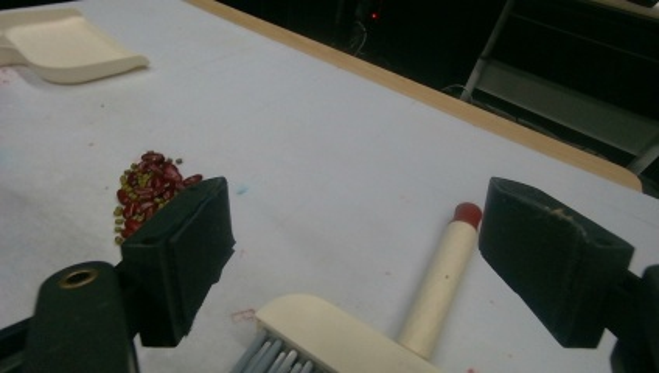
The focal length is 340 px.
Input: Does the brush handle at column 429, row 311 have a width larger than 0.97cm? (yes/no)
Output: yes
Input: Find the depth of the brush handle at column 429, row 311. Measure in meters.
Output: Looks like 0.214m.
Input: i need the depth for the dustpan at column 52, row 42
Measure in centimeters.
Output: The camera is 40.1cm from the dustpan at column 52, row 42.
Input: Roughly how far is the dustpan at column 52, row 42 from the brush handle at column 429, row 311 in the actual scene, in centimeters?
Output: It's about 50.5cm.
